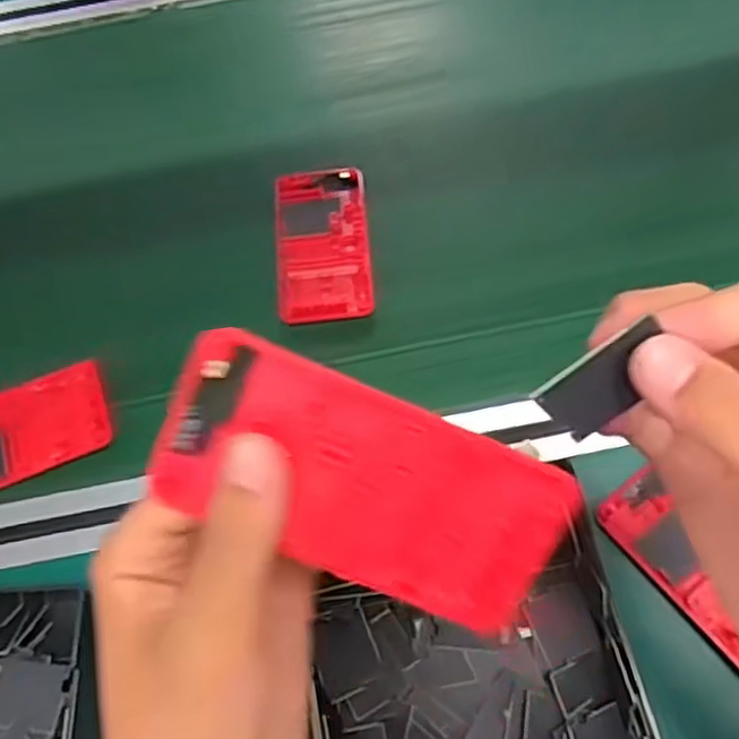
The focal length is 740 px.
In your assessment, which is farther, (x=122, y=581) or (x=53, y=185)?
(x=53, y=185)

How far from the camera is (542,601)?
0.39m

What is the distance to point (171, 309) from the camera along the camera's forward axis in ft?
3.89

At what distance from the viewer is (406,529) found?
0.24m

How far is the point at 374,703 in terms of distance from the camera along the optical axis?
360 millimetres

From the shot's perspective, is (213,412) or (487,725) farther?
(487,725)

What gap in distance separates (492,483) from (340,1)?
3.499 ft

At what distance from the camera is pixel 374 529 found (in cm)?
23.5

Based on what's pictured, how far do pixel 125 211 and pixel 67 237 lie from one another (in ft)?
0.31

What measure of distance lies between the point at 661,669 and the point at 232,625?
297mm

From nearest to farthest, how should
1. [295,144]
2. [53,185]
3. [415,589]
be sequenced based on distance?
[415,589]
[53,185]
[295,144]

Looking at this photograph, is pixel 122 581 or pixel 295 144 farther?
pixel 295 144

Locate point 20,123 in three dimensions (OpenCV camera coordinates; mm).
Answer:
(-458, -323, 979)

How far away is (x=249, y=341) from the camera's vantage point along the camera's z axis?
0.22 m

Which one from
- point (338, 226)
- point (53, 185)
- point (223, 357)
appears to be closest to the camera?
point (223, 357)

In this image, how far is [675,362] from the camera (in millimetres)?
209

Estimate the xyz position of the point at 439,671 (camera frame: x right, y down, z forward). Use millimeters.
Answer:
(35, 150, 369)

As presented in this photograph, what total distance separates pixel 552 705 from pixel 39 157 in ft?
3.12

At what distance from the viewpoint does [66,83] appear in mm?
1013

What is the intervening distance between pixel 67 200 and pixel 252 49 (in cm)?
35.7

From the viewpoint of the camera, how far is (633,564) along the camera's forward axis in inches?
16.07

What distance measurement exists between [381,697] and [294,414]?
8.02 inches

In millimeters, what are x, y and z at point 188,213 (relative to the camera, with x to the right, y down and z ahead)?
(-291, -251, 1197)
